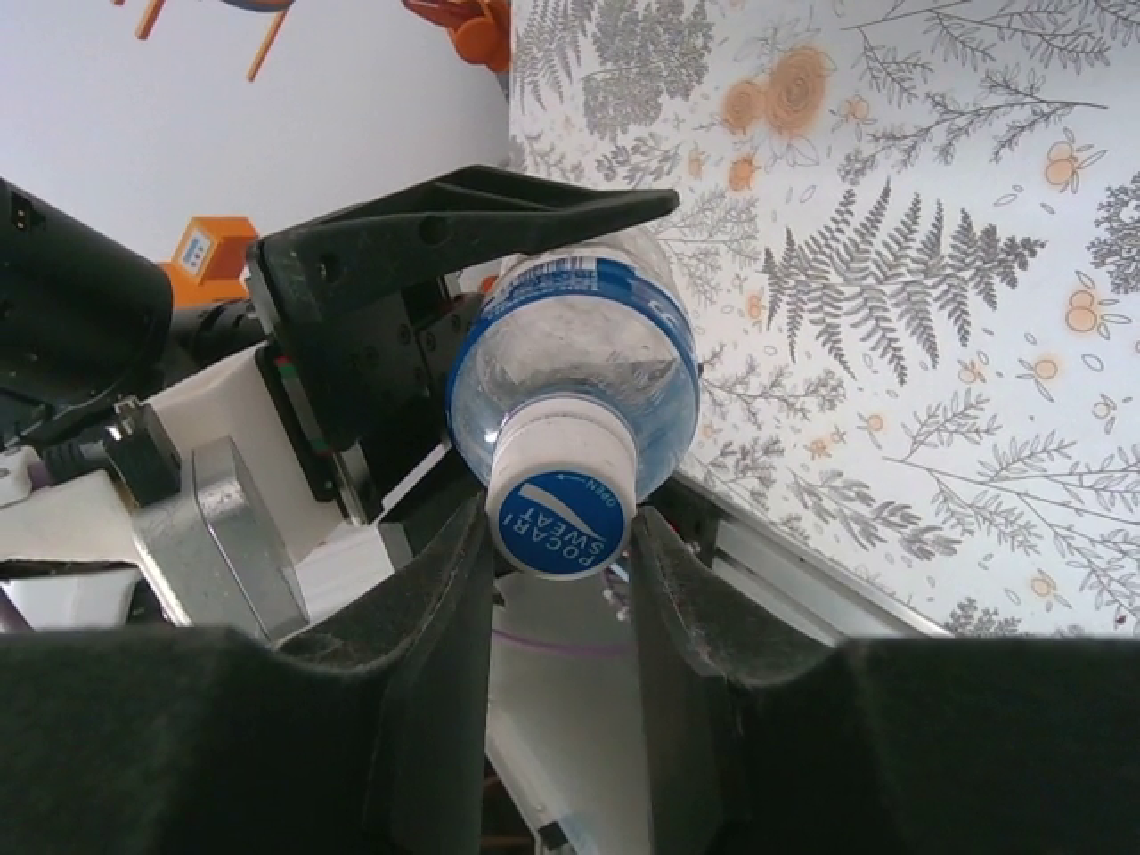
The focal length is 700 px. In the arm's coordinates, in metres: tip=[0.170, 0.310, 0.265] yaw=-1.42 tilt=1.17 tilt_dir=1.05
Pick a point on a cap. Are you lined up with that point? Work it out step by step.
Cap: at (561, 503)
Spot straight below the gripper: right of the image
Offset right in the image: about 0.015 m, ignoring height (the point only appears left of the landing spot because of the viewpoint)
Offset up in the image: about 0.009 m
Image right, in the arm's axes = (cos(yaw), sin(yaw)) = (cos(-1.42), sin(-1.42)) = (0.150, -0.989)
Image up, in the arm's axes = (-sin(yaw), cos(yaw)) = (0.989, 0.150)
Move = offset right * image right + offset up * image up = 0.015 * (0.150, -0.989) + 0.009 * (0.989, 0.150) = (0.011, -0.013) m
Target = tip + move = (0.170, 0.310) + (0.011, -0.013) = (0.181, 0.297) m
Distance to move = sqrt(0.011^2 + (-0.013)^2) = 0.017 m
Lined up (within 0.02 m)? 0.017 < 0.02, so yes
